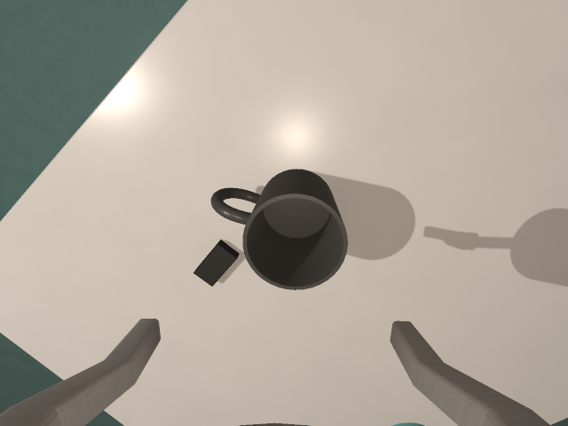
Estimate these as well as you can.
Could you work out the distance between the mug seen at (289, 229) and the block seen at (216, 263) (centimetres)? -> approx. 8.7 centimeters
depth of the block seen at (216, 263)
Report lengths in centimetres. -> approx. 31.4 centimeters
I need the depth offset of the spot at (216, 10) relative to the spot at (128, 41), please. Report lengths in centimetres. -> approx. -76.1 centimeters
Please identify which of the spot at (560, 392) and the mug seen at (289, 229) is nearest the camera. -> the mug seen at (289, 229)
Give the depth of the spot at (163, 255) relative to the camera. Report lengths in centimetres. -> approx. 33.0 centimeters
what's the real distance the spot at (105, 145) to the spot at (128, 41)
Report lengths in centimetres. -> approx. 96.2 centimeters
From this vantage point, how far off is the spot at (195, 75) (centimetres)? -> approx. 26.7 centimeters
